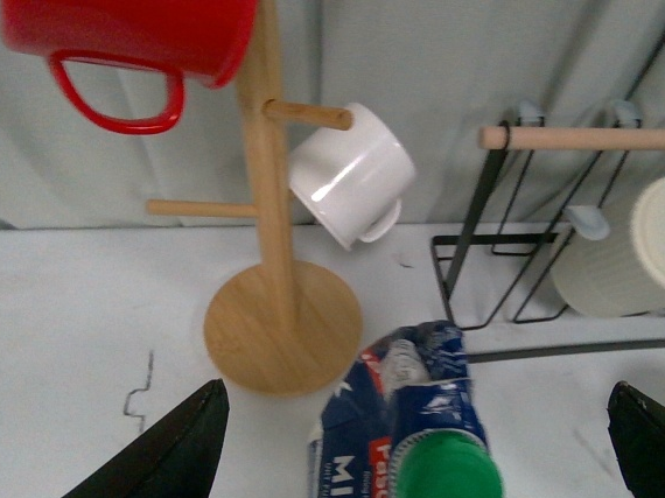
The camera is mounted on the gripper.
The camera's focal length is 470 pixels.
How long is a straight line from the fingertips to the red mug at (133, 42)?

138 millimeters

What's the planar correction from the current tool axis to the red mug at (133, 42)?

left: 83 millimeters, up: 63 millimeters

